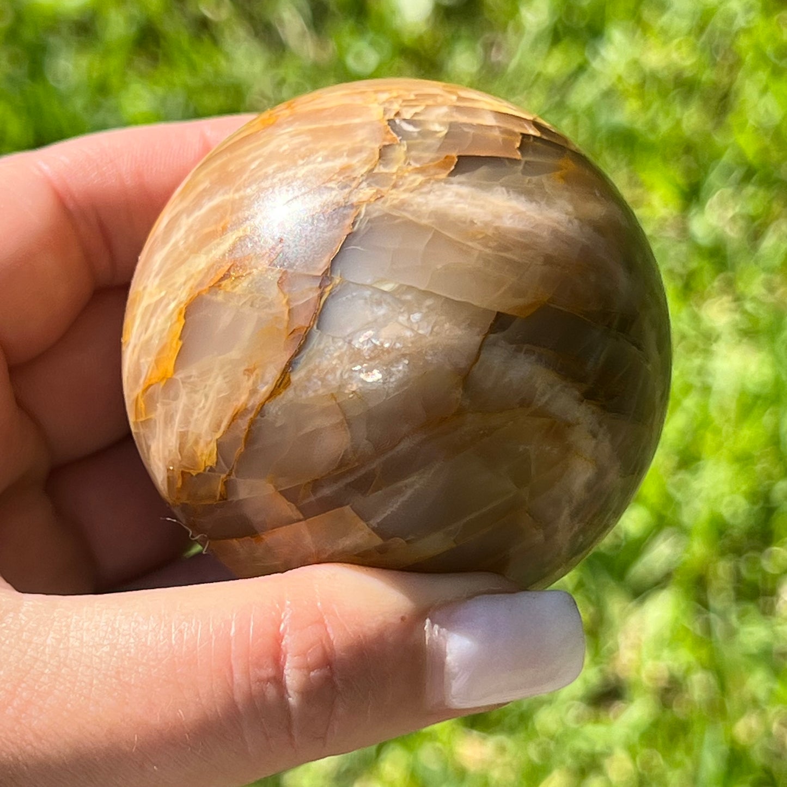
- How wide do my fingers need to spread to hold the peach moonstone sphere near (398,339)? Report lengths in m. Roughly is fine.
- Roughly 0.06 m.
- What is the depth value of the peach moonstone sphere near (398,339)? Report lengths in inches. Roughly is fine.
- 6 in, roughly.
